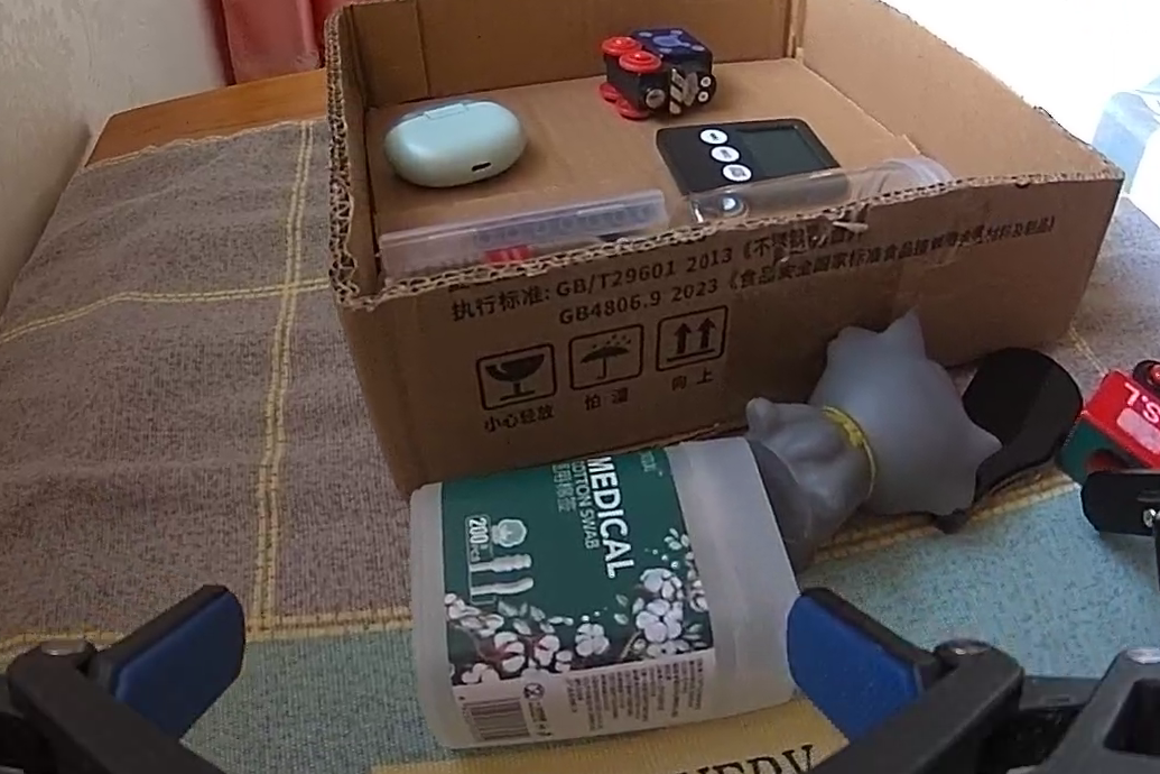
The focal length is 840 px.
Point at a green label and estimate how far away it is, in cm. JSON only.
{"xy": [572, 572], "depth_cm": 17.8}
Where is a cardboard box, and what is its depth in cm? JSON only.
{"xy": [484, 369], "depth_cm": 21.4}
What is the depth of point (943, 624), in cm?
20.4
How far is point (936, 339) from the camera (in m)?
0.25
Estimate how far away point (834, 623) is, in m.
0.12
